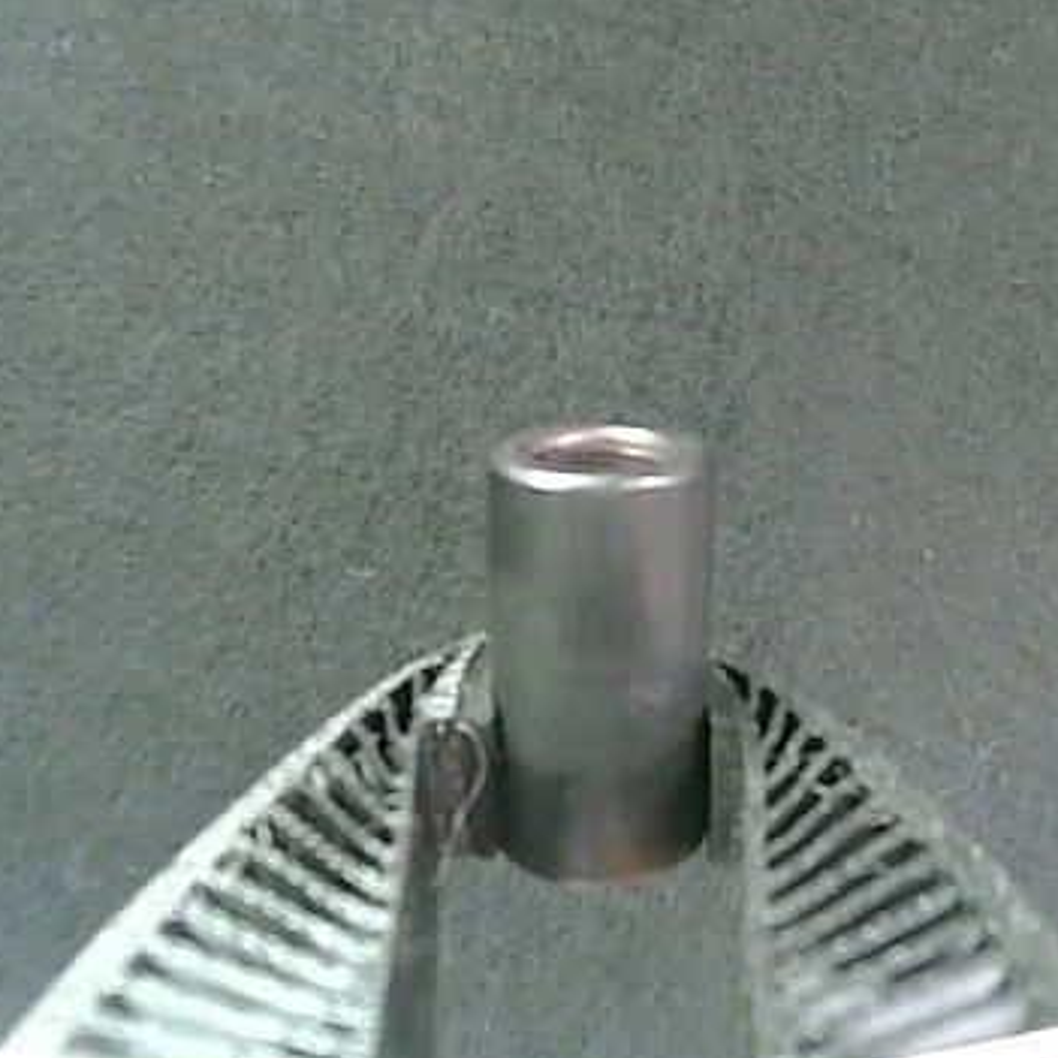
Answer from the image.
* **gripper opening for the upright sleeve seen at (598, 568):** 2 cm
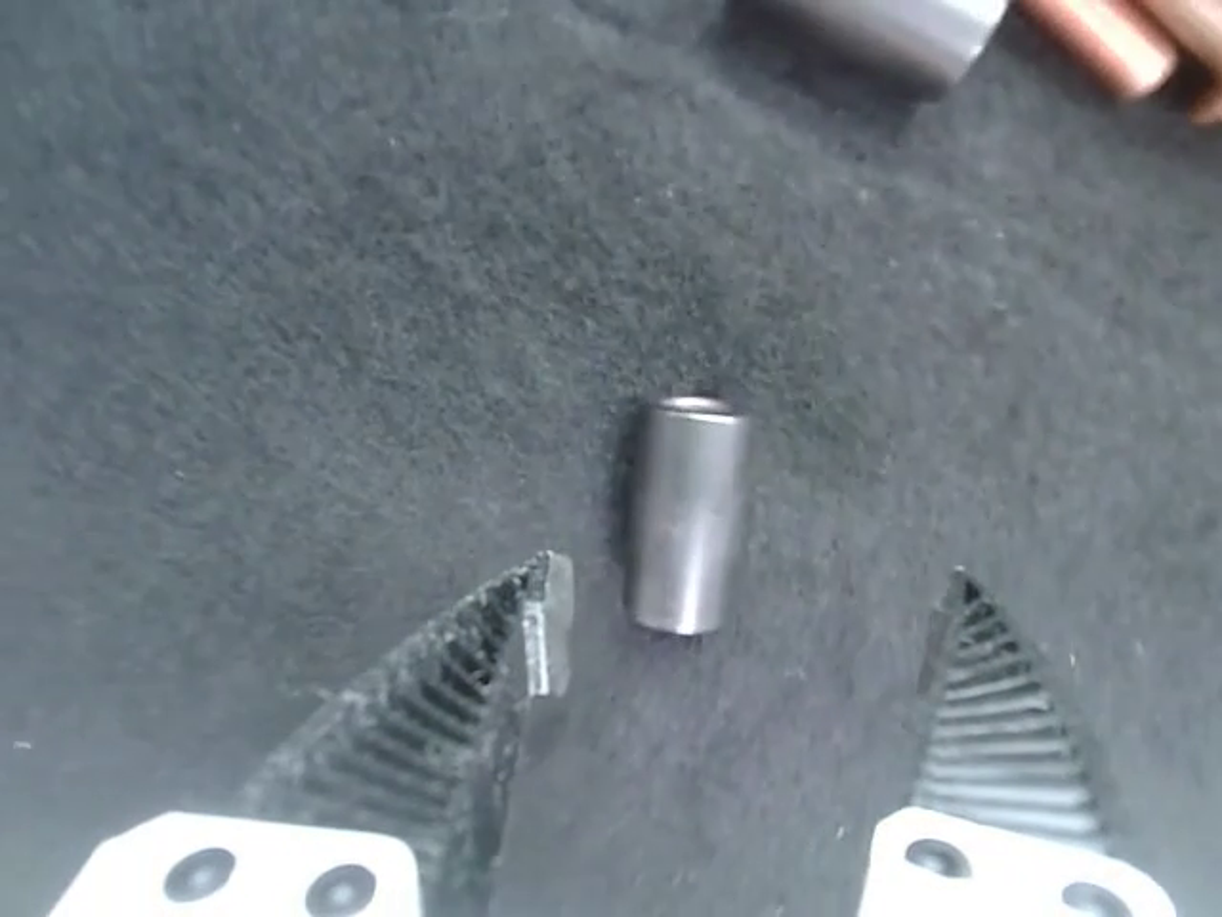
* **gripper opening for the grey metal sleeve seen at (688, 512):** 2 cm
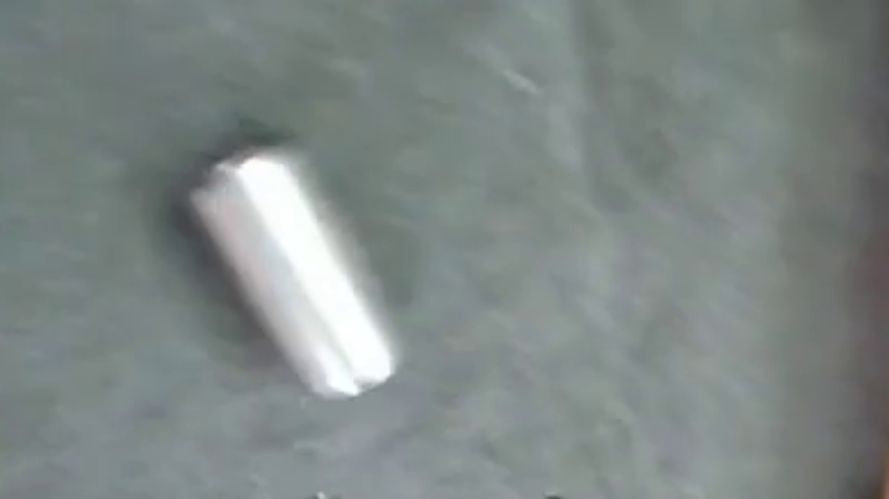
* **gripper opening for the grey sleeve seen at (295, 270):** 2 cm
